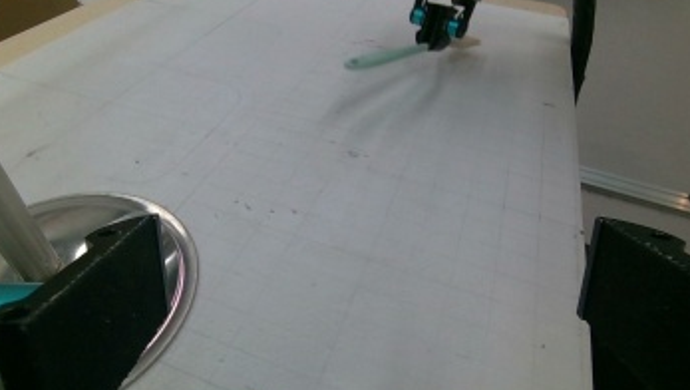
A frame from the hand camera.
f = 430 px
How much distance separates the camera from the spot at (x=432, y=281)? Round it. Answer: 25cm
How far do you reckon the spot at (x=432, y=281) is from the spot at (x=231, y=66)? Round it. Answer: 29cm
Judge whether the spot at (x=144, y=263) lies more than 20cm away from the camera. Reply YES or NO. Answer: NO
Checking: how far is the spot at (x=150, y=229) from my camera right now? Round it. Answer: 9cm
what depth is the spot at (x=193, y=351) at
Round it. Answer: 21cm
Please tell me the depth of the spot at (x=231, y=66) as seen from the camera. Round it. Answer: 41cm
